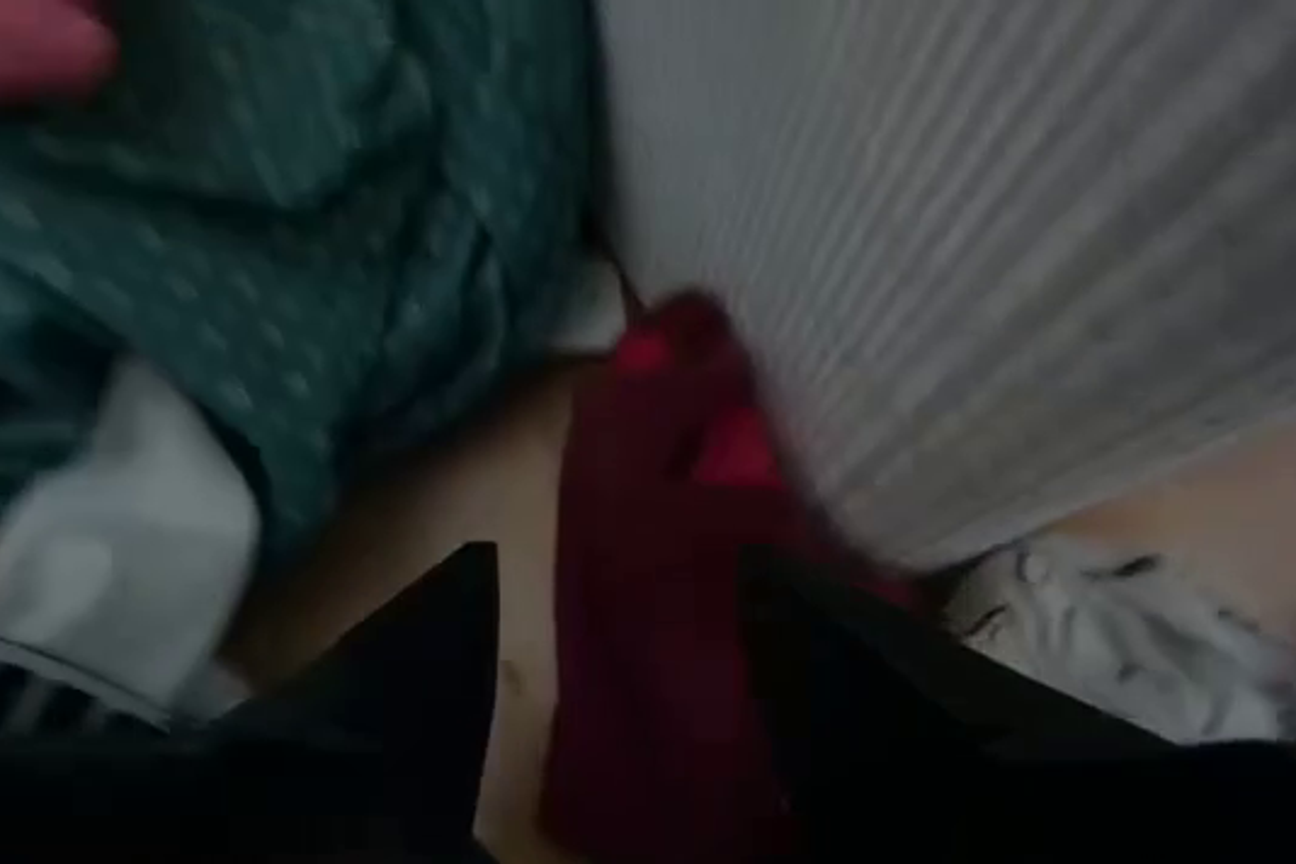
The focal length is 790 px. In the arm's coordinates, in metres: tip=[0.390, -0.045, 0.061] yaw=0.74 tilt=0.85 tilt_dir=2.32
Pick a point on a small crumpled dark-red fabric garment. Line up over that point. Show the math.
Small crumpled dark-red fabric garment: at (680, 571)
Where the gripper would land: (606, 653)
Gap right in the picture ≈ 0.013 m
Gap up in the picture ≈ 0.013 m
Picture right, in the arm's axes = (cos(yaw), sin(yaw)) = (cos(0.74), sin(0.74)) = (0.738, 0.674)
Picture up, in the arm's axes = (-sin(yaw), cos(yaw)) = (-0.674, 0.738)
Move = gap right * picture right + gap up * picture up = 0.013 * (0.738, 0.674) + 0.013 * (-0.674, 0.738) = (0.001, 0.018) m
Target = tip + move = (0.390, -0.045) + (0.001, 0.018) = (0.391, -0.027) m
Length of the move = sqrt(0.001^2 + 0.018^2) = 0.018 m
Already lined up (within 0.02 m)? 0.018 < 0.02, so yes
